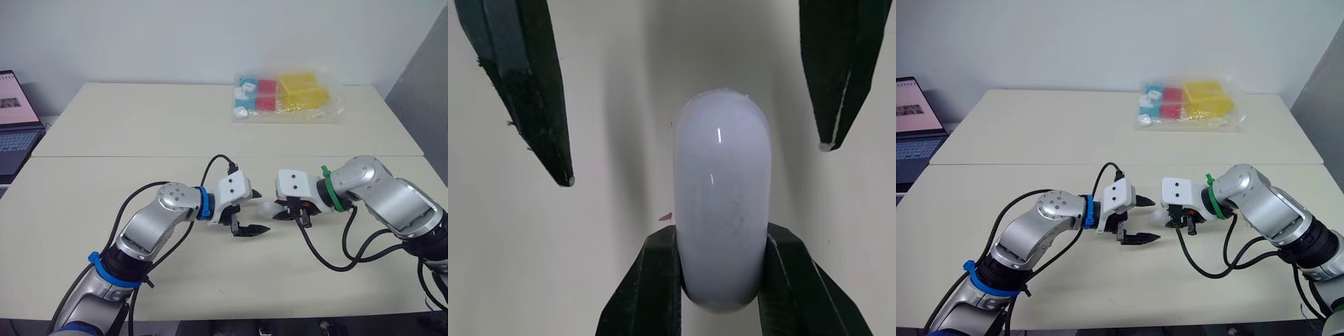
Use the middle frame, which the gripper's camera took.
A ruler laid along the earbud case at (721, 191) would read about 49 mm.
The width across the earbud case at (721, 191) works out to 20 mm.
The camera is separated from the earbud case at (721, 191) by 68 mm.
